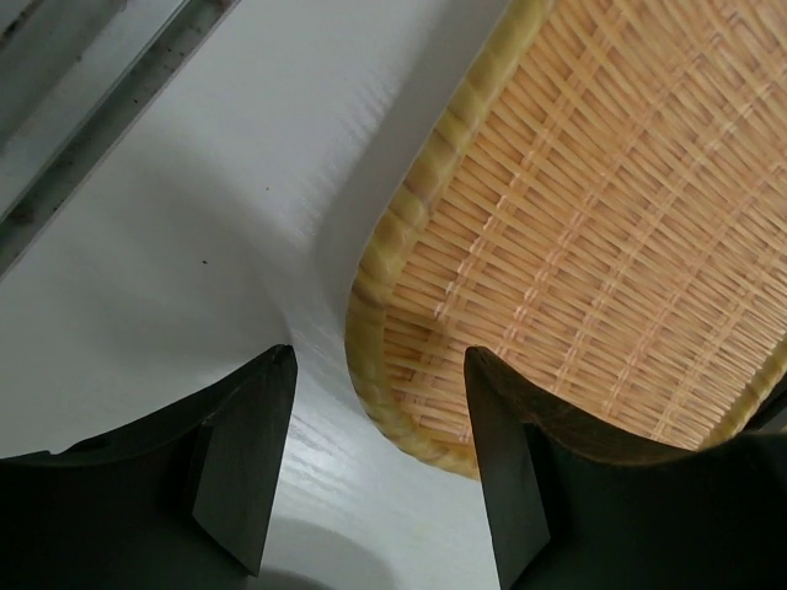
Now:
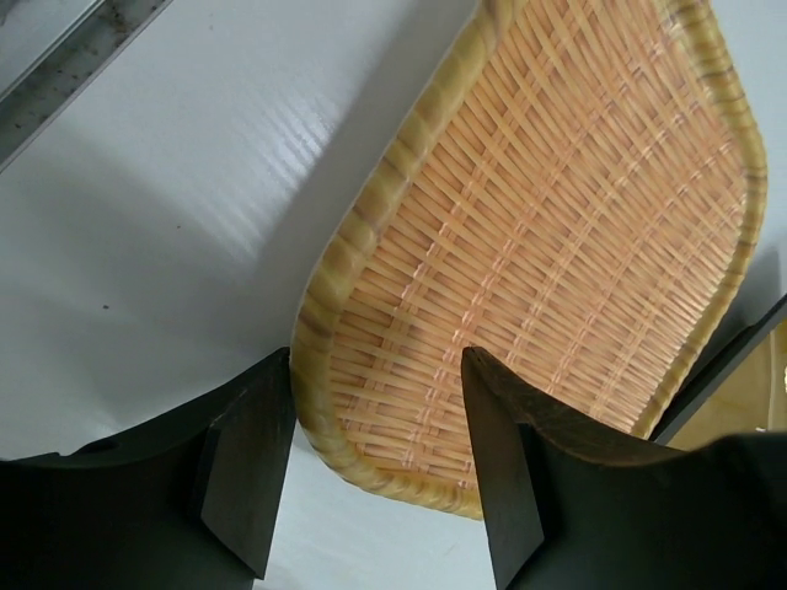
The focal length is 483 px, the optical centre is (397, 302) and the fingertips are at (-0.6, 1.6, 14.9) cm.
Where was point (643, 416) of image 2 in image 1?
[736, 405]
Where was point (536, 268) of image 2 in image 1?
[609, 242]
